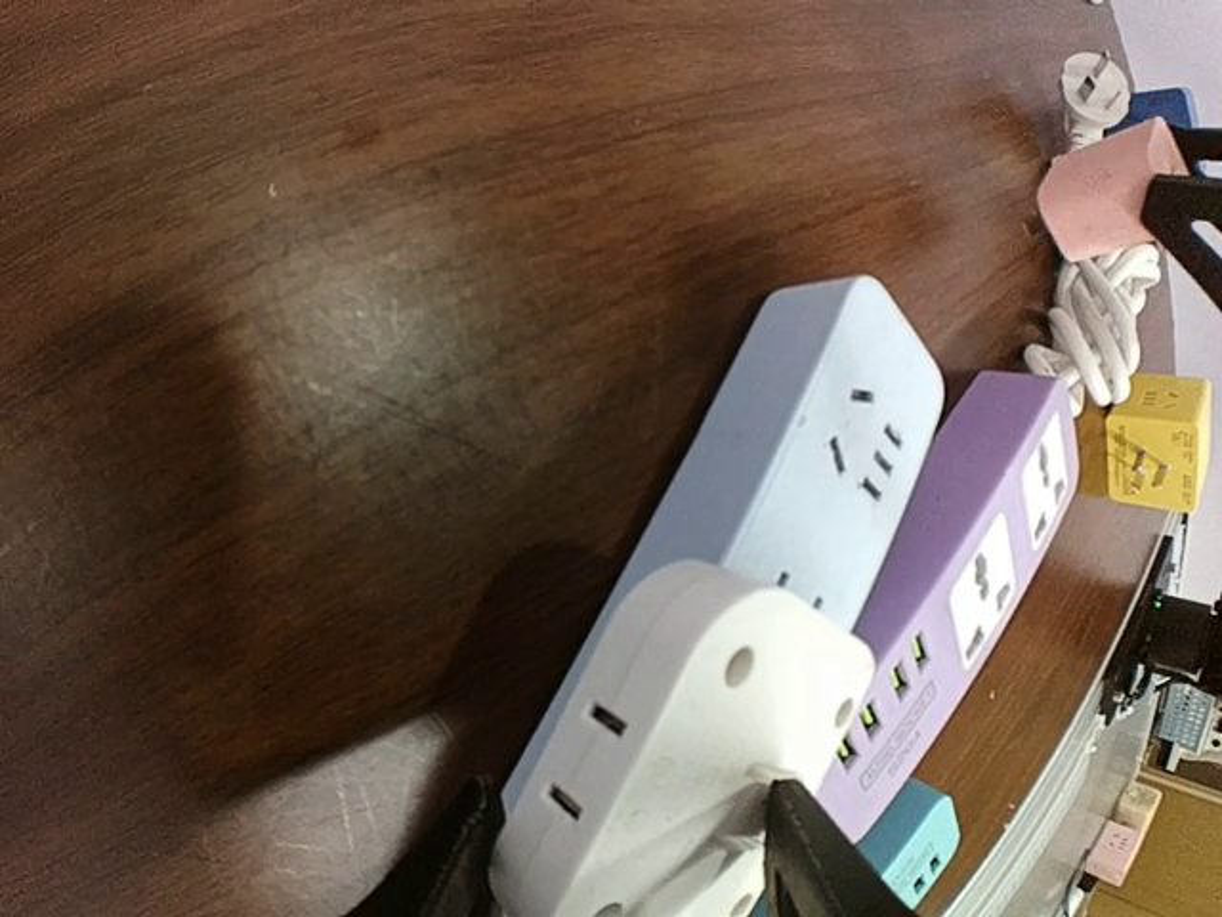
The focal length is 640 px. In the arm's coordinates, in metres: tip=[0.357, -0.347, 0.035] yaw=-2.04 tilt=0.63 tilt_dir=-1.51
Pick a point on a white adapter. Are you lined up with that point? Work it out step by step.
White adapter: at (669, 707)
Going straight down, the gripper lands at: (633, 810)
Offset right in the image ~ -0.006 m, after correcting for the viewing angle (in raw pixels, the point is right of the landing spot)
Offset up in the image ~ 0.028 m
Image right, in the arm's axes = (cos(yaw), sin(yaw)) = (cos(-2.04), sin(-2.04)) = (-0.452, -0.892)
Image up, in the arm's axes = (-sin(yaw), cos(yaw)) = (0.892, -0.452)
Move = offset right * image right + offset up * image up = -0.006 * (-0.452, -0.892) + 0.028 * (0.892, -0.452) = (0.028, -0.007) m
New position = tip + move = (0.357, -0.347) + (0.028, -0.007) = (0.385, -0.354) m
Length of the move = sqrt(0.028**2 + (-0.007)**2) = 0.029 m
Lined up (within 0.02 m)? 0.029 >= 0.02, so no
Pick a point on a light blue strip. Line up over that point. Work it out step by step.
Light blue strip: at (821, 440)
Going straight down, the gripper lands at: (633, 810)
Offset right in the image ~ 0.044 m
Offset up in the image ~ 0.056 m
Image right, in the arm's axes = (cos(yaw), sin(yaw)) = (cos(-2.04), sin(-2.04)) = (-0.452, -0.892)
Image up, in the arm's axes = (-sin(yaw), cos(yaw)) = (0.892, -0.452)
Move = offset right * image right + offset up * image up = 0.044 * (-0.452, -0.892) + 0.056 * (0.892, -0.452) = (0.030, -0.065) m
New position = tip + move = (0.357, -0.347) + (0.030, -0.065) = (0.387, -0.412) m
Length of the move = sqrt(0.030**2 + (-0.065)**2) = 0.072 m
Lined up to begin with (within 0.02 m)? 0.072 >= 0.02, so no
